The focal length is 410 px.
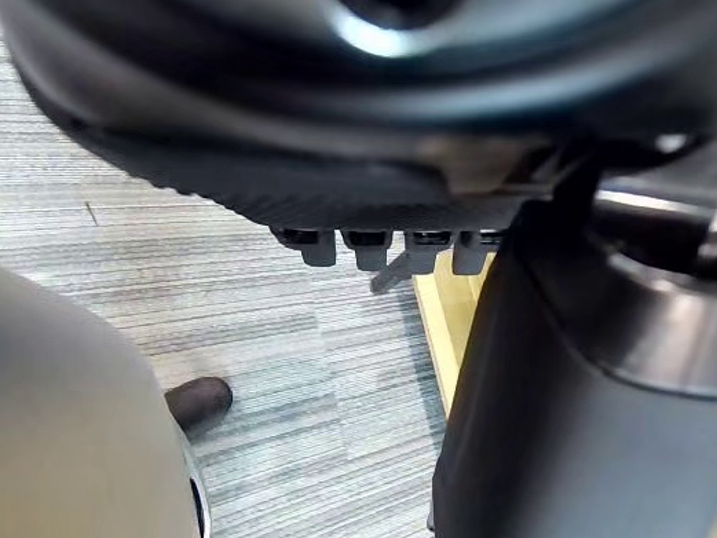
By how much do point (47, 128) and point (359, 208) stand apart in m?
0.654

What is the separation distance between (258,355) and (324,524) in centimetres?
24.7

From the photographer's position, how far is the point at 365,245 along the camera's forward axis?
0.402 ft

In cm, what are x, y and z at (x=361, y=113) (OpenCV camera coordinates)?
(0.0, -1.7, 4.7)

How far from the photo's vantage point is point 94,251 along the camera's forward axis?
553 millimetres

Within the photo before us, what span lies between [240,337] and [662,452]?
0.579m

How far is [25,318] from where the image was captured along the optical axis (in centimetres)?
18.0

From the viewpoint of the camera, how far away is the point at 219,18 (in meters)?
0.043

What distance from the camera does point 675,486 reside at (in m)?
0.033

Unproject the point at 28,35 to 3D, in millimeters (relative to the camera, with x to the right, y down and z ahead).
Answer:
(-34, -24, 48)

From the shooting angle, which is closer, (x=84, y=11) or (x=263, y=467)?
(x=84, y=11)

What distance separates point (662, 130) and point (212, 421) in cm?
55.5

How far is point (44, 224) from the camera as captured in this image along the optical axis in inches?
21.39

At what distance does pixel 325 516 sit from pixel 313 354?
0.221 metres

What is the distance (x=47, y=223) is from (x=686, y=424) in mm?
654

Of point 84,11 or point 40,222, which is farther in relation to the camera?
point 40,222

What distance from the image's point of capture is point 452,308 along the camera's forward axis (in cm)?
55.9

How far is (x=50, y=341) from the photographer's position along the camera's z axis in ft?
0.601

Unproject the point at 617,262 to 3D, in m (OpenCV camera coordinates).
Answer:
(0.025, -0.001, 0.037)

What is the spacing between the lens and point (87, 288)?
54.1 centimetres

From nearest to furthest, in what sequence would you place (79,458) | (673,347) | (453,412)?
(673,347) → (453,412) → (79,458)

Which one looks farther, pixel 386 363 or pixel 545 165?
pixel 386 363

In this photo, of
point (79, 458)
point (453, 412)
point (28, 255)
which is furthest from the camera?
point (28, 255)
